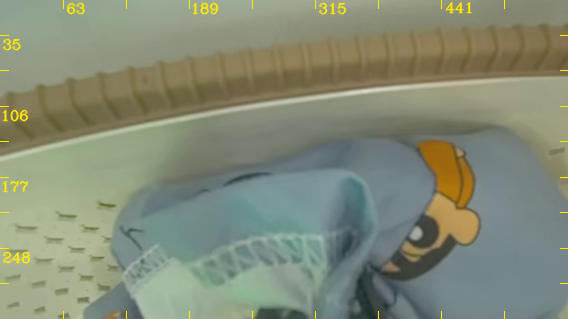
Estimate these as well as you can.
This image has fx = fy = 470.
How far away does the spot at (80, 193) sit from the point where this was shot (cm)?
about 13.9 cm

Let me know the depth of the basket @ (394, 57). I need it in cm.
about 11.1 cm

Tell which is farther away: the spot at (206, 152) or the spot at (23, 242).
the spot at (23, 242)

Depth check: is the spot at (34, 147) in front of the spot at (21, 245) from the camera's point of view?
yep

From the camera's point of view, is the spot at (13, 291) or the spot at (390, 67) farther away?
the spot at (13, 291)

